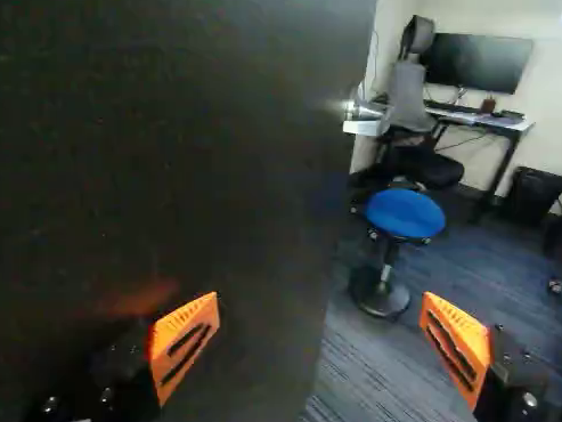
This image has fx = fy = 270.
<question>Quick one: depth of the point at (382, 405)?</question>
<answer>Around 0.9 m.</answer>
<question>How far does the point at (543, 217) lie from the point of view of this shot?</question>
<answer>Around 2.0 m.</answer>
<question>Let me know the depth of the point at (360, 192).</question>
<answer>Around 2.4 m.</answer>
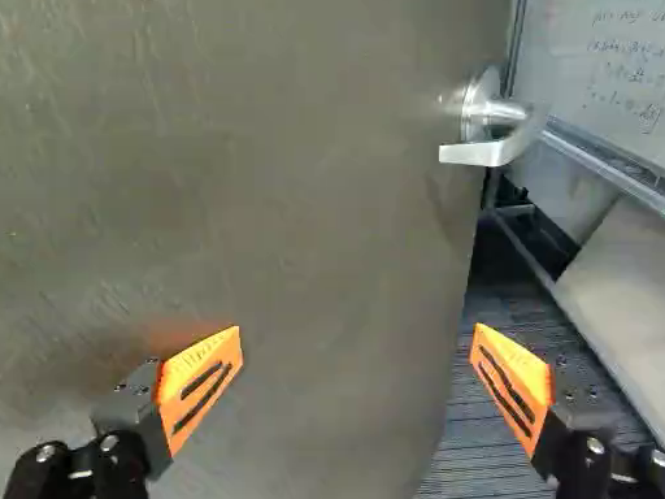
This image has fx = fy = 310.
<question>Quick one: depth of the point at (508, 243)?</question>
<answer>Around 1.7 m.</answer>
<question>How far does the point at (91, 497) lie from the point of view of this shot?</question>
<answer>Around 0.1 m.</answer>
<question>Let me know the depth of the point at (530, 72).</question>
<answer>Around 1.3 m.</answer>
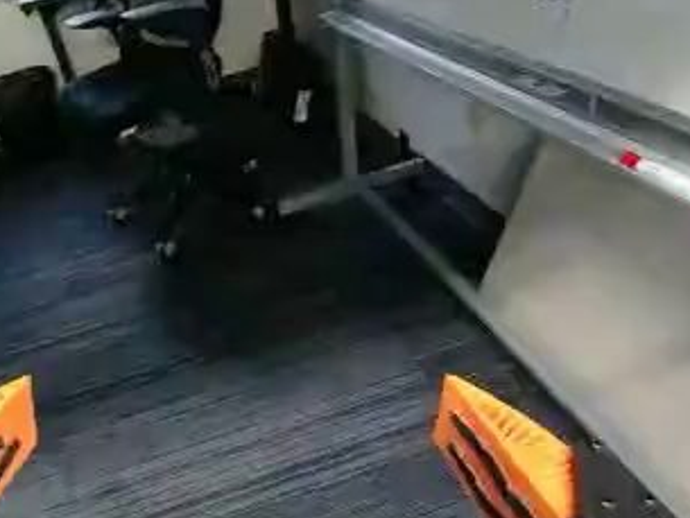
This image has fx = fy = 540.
<question>Quick one: depth of the point at (292, 98)?</question>
<answer>Around 2.6 m.</answer>
<question>How far does the point at (268, 270) lie from the point of view of this shot?</question>
<answer>Around 1.7 m.</answer>
<question>Let me know the depth of the point at (46, 39).</question>
<answer>Around 2.4 m.</answer>
